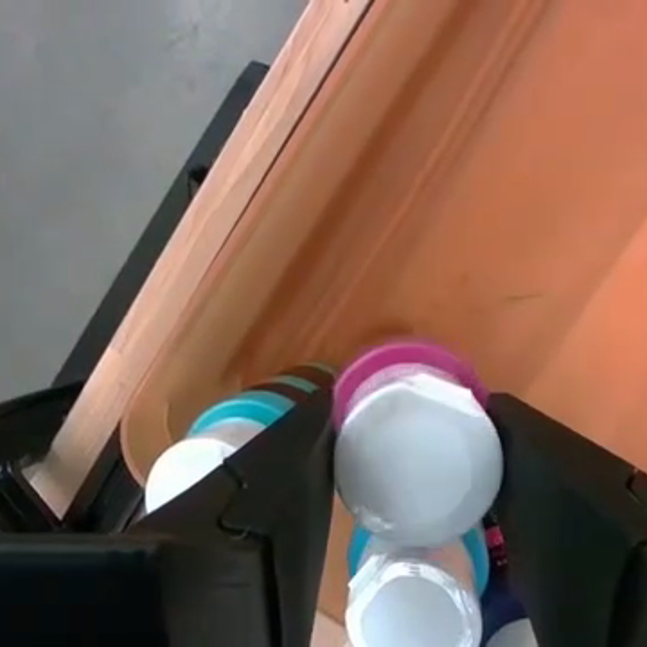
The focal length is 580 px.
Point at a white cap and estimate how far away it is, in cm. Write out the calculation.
Location: (417, 443)
Edge pixels: (348, 509), (486, 417)
Size in pixels = √((486 − 348)² + (509 − 417)²) = 166 px
Real size ≈ 2.6 cm
Distance = focal length × real size ÷ size in pixels = 580 × 2.6 ÷ 166 = 9.1 cm
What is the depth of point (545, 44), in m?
0.190
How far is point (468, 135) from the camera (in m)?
0.196
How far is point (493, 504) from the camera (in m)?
0.092
